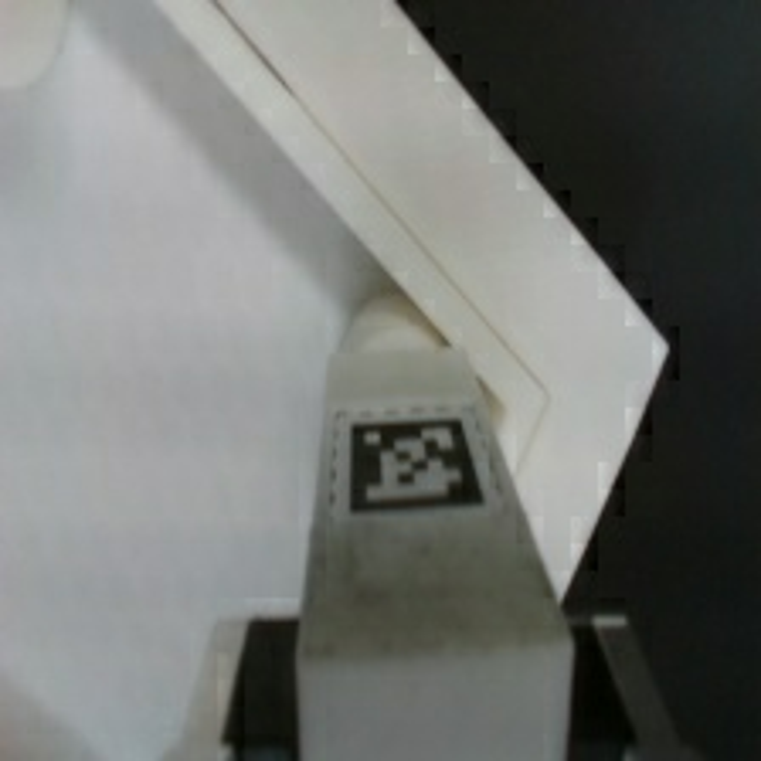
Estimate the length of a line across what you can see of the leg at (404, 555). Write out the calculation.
Actual size ≈ 2.9 cm
Edge pixels: (310, 555), (538, 555)
Size in pixels = 538 - 310 = 228 px
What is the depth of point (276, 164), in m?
0.140
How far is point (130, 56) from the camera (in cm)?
13.5
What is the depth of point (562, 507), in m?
0.132
